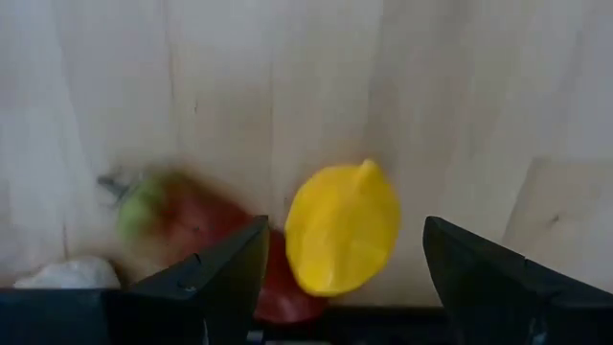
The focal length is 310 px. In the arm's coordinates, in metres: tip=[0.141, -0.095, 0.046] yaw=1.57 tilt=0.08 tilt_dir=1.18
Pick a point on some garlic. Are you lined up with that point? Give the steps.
Garlic: at (66, 273)
Spot straight below the gripper: (329, 202)
Gap right in the image ≈ -0.131 m
Gap up in the image ≈ -0.045 m
Image right, in the arm's axes = (cos(yaw), sin(yaw)) = (cos(1.57), sin(1.57)) = (0.001, 1.000)
Image up, in the arm's axes = (-sin(yaw), cos(yaw)) = (-1.000, 0.001)
Move = gap right × image right + gap up × image up = -0.131 × (0.001, 1.000) + (-0.045) × (-1.000, 0.001) = (0.045, -0.131) m
Goal = tip + move = (0.141, -0.095) + (0.045, -0.131) = (0.186, -0.226) m
Distance to move = √(0.045² + (-0.131)²) = 0.139 m
Lined up (within 0.02 m)? 0.139 ≥ 0.02, so no
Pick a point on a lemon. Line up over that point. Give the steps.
Lemon: at (342, 230)
Spot straight below the gripper: (329, 202)
Gap right in the image ≈ 0.004 m
Gap up in the image ≈ -0.010 m
Image right, in the arm's axes = (cos(yaw), sin(yaw)) = (cos(1.57), sin(1.57)) = (0.001, 1.000)
Image up, in the arm's axes = (-sin(yaw), cos(yaw)) = (-1.000, 0.001)
Move = gap right × image right + gap up × image up = 0.004 × (0.001, 1.000) + (-0.010) × (-1.000, 0.001) = (0.010, 0.004) m
Goal = tip + move = (0.141, -0.095) + (0.010, 0.004) = (0.151, -0.091) m
Distance to move = √(0.010² + 0.004²) = 0.011 m
Already lined up (within 0.02 m)? 0.011 < 0.02, so yes
